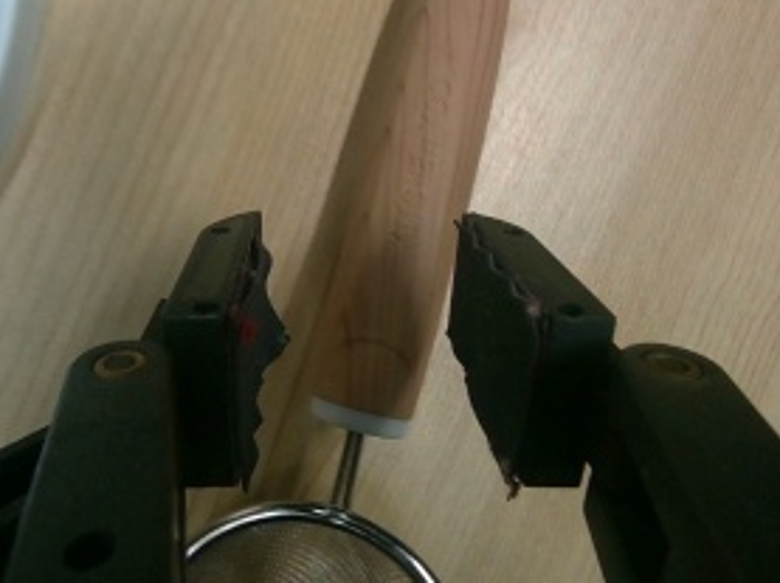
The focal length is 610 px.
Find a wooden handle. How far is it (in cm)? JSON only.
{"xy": [418, 125], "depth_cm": 12.3}
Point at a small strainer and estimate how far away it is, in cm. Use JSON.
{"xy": [285, 542], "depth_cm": 13.3}
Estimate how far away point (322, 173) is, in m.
0.141
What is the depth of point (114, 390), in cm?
6.6
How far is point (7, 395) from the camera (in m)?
0.138
